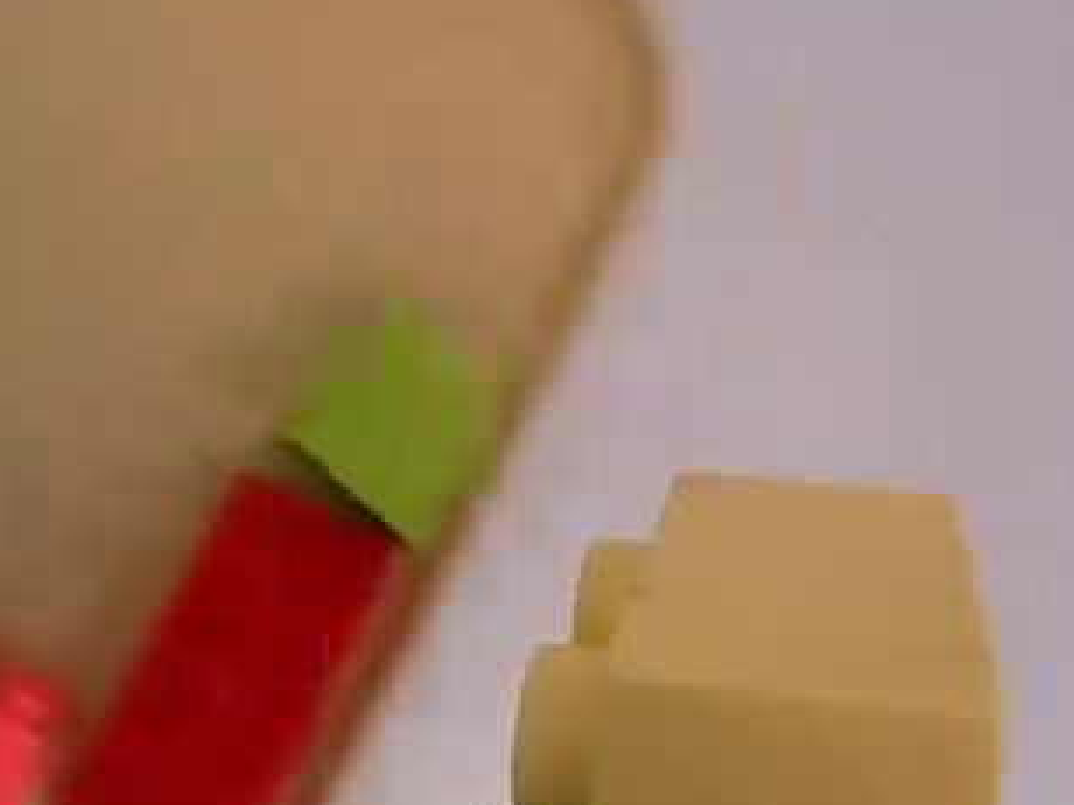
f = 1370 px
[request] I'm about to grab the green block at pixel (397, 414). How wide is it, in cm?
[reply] 3.3 cm
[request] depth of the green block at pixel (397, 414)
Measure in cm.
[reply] 22.7 cm
